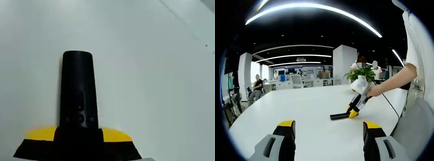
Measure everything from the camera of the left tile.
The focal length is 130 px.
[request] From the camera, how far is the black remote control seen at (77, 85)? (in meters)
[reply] 0.128 m
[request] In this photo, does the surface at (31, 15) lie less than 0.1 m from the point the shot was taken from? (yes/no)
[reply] no
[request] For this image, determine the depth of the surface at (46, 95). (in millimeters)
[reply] 136 mm
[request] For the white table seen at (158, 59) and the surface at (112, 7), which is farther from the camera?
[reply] the surface at (112, 7)
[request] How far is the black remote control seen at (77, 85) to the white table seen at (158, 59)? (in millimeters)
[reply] 138 mm
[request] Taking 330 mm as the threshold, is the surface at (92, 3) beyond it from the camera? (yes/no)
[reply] no
